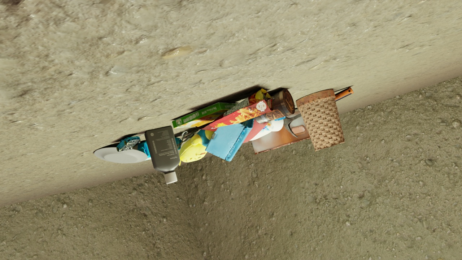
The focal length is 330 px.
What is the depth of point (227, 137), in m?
1.126
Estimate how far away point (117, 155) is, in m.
1.154
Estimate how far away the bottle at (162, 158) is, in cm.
104.1
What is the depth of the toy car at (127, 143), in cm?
103.6
